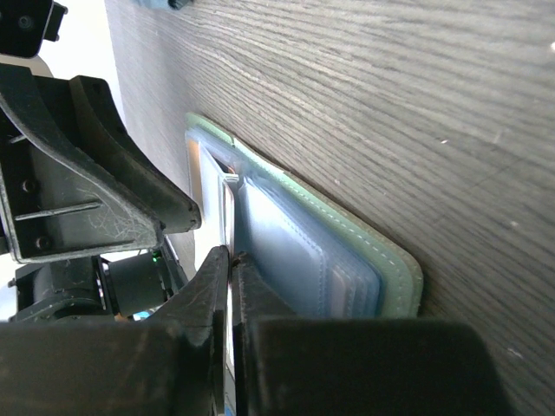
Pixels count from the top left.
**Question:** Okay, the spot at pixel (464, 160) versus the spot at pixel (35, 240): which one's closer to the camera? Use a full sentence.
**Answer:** Of the spot at pixel (464, 160) and the spot at pixel (35, 240), the shallower in depth is the spot at pixel (464, 160).

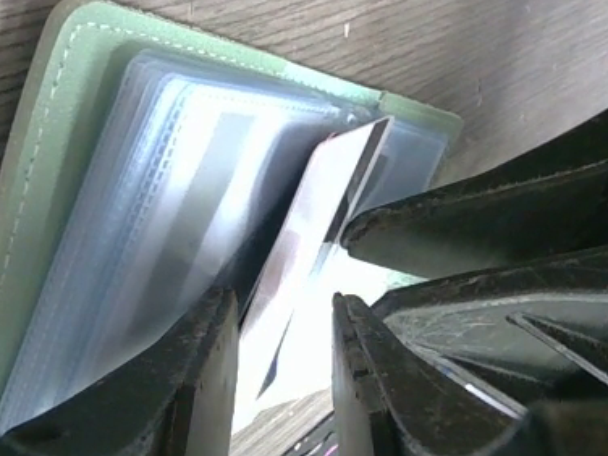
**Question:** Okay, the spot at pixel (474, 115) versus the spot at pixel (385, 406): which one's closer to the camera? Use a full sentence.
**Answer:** Of the spot at pixel (474, 115) and the spot at pixel (385, 406), the shallower in depth is the spot at pixel (385, 406).

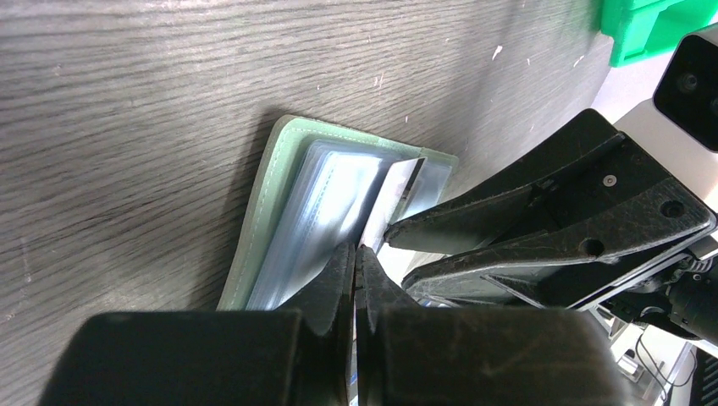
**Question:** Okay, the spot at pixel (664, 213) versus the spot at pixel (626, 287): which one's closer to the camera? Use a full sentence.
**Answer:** Of the spot at pixel (664, 213) and the spot at pixel (626, 287), the shallower in depth is the spot at pixel (664, 213).

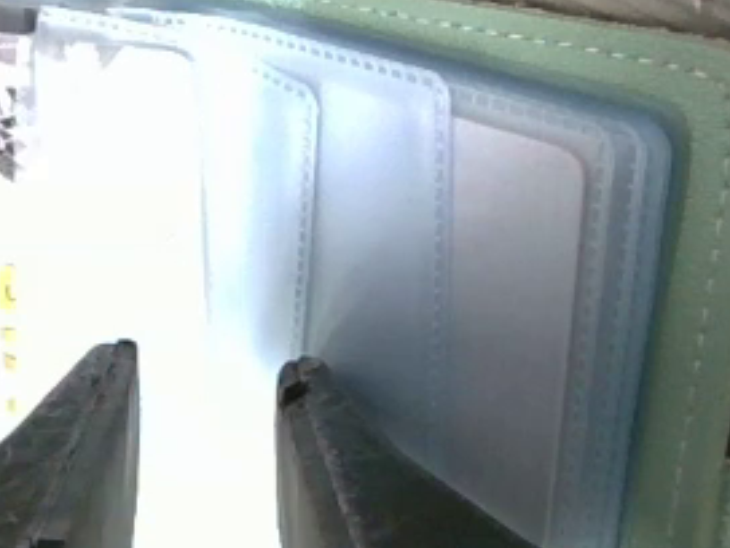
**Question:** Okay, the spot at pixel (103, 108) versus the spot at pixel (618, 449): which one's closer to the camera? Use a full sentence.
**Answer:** Of the spot at pixel (103, 108) and the spot at pixel (618, 449), the shallower in depth is the spot at pixel (618, 449).

